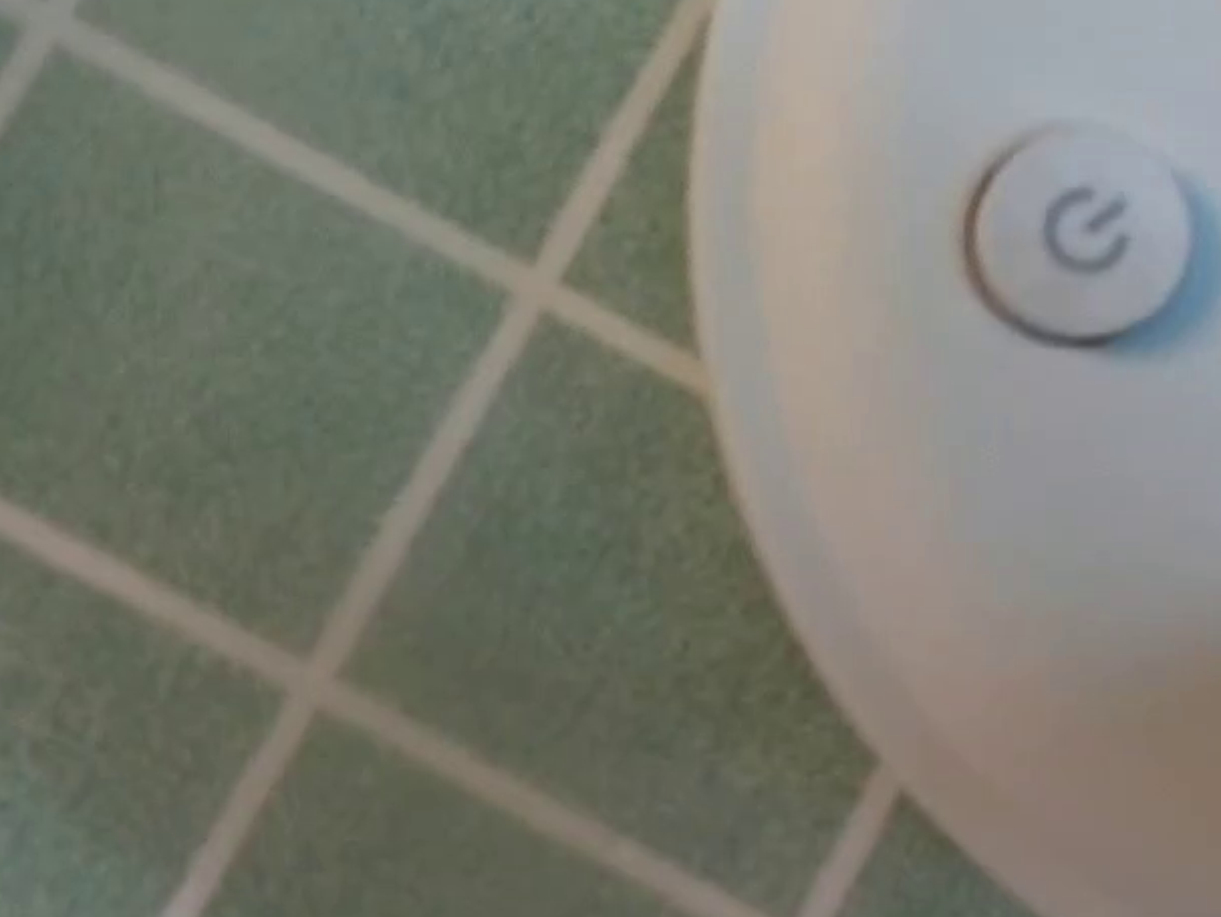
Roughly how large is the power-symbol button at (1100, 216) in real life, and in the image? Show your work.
Actual span ~ 1.4 cm
Endpoints: (1002, 314), (1159, 158)
Apparent span = sqrt((1159 - 1002)**2 + (314 - 158)**2) = 221 px
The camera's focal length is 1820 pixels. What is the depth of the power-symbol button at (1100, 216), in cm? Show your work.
Depth = focal length * actual span / apparent span = 1820 * 1.4 / 221 = 11.5 cm
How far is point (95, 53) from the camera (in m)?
0.151
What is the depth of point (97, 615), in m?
0.150
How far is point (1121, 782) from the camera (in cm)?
12.3
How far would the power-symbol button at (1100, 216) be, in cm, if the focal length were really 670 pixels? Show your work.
Depth = focal length * actual span / apparent span = 670 * 1.4 / 221 = 4.2 cm
